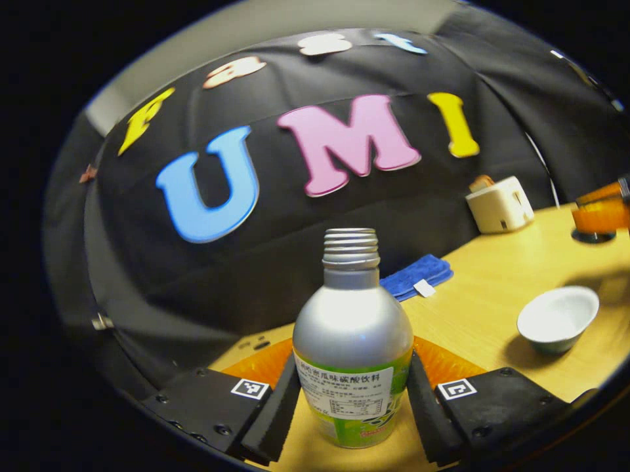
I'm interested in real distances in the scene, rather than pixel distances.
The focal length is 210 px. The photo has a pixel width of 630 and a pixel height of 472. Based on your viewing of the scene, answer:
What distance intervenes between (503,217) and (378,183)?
0.408 meters

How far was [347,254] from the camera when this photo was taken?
0.087m

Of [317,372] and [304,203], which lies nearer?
[317,372]

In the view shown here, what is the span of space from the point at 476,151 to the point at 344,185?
531 mm

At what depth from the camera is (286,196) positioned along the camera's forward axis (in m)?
0.529

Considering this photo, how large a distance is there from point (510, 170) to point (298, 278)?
920 mm

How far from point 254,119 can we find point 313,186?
0.305 metres

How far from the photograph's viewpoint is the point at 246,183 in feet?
1.693

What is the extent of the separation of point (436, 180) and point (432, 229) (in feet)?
0.579

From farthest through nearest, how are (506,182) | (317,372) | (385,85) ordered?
1. (385,85)
2. (506,182)
3. (317,372)

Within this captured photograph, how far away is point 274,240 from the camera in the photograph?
0.543 meters

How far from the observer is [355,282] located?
0.281ft

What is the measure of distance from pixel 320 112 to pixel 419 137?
312mm

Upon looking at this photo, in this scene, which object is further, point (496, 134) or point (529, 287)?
point (496, 134)

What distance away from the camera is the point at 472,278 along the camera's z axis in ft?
1.106

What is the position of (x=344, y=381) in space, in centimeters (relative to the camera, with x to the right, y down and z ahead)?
(0.9, 7.0, 6.8)

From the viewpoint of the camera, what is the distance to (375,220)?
549 mm

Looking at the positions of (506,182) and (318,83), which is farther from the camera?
(318,83)

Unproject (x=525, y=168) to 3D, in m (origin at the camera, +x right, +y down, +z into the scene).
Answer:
(0.857, -0.345, 0.496)

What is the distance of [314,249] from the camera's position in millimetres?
551

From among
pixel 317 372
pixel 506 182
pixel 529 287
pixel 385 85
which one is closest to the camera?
pixel 317 372

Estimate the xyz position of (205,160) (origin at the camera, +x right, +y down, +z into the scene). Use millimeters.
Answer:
(-326, -241, 514)

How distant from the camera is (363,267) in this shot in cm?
8.5
